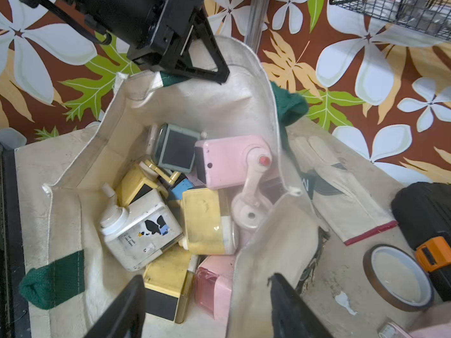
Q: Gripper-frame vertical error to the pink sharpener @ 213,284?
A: 14.4 centimetres down
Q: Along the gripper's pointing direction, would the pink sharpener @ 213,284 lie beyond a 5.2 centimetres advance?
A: yes
